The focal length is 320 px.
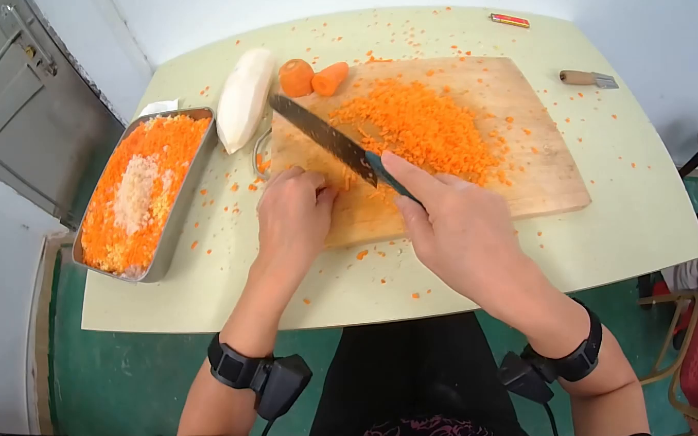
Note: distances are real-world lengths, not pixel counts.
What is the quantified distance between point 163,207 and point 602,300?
1.41m

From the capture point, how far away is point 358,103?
0.40m

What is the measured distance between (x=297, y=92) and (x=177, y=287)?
0.30m

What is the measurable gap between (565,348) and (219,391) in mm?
304

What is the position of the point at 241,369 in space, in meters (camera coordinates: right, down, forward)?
(-0.097, 0.132, 0.247)

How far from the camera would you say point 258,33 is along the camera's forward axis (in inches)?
22.17

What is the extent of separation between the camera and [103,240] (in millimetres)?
325

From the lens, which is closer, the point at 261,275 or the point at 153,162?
the point at 261,275

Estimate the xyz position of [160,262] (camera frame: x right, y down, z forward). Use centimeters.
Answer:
(-21.6, 4.6, 31.4)

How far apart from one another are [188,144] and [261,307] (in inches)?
10.26

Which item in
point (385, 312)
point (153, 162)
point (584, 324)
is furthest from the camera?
point (153, 162)

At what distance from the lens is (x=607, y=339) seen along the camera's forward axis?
20.2 centimetres

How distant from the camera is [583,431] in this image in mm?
188

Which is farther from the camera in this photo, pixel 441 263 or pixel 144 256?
pixel 144 256

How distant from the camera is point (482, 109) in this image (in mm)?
374

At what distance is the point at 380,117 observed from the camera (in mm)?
375

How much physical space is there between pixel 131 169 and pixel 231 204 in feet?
0.56

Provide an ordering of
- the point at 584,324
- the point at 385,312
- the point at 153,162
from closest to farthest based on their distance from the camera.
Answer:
the point at 584,324 < the point at 385,312 < the point at 153,162

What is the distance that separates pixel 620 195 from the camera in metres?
0.32

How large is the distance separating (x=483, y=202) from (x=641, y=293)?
1.39m

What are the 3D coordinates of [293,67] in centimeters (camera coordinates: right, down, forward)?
(-7.4, -20.3, 38.6)

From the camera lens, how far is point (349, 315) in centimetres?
30.0

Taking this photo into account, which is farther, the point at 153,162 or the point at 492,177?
the point at 153,162
